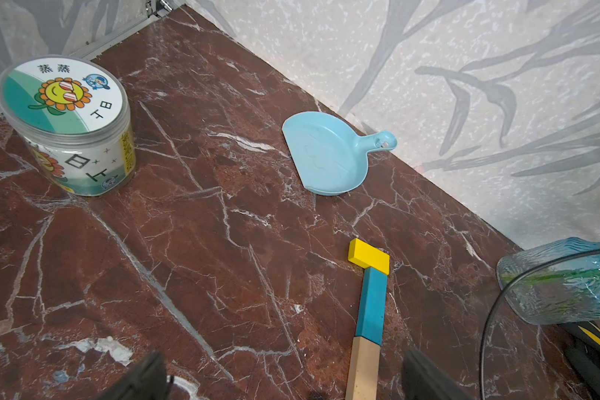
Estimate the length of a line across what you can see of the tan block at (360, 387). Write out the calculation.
True span: about 3.5 cm
Endpoints: (346, 387), (376, 389)
Apparent span = sqrt((376 - 346)^2 + (389 - 387)^2) = 30 px
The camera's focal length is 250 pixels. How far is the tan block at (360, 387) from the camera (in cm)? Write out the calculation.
Distance = focal length * true span / apparent span = 250 * 3.5 / 30 = 29.2 cm
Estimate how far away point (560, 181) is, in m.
0.470
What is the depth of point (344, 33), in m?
0.410
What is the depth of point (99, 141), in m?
0.209
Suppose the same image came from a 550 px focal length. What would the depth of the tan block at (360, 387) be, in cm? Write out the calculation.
Distance = focal length * true span / apparent span = 550 * 3.5 / 30 = 64.2 cm
